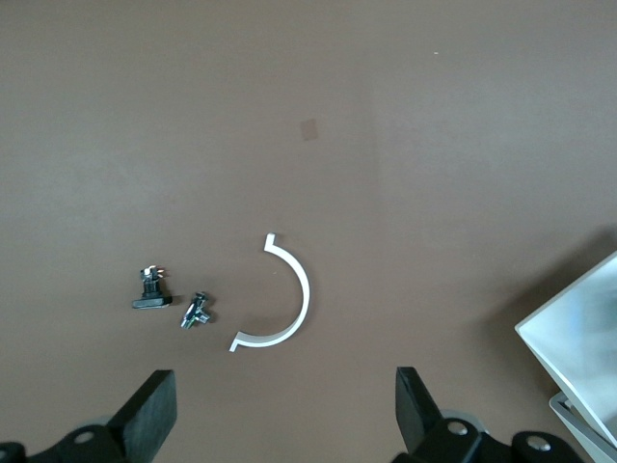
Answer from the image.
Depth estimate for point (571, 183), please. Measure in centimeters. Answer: 55.3 cm
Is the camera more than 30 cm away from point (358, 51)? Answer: yes
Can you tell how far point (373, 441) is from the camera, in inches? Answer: 23.9 in
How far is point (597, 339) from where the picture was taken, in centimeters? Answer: 54.9 cm
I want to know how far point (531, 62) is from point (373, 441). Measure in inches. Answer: 24.9 in
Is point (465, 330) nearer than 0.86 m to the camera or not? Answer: yes
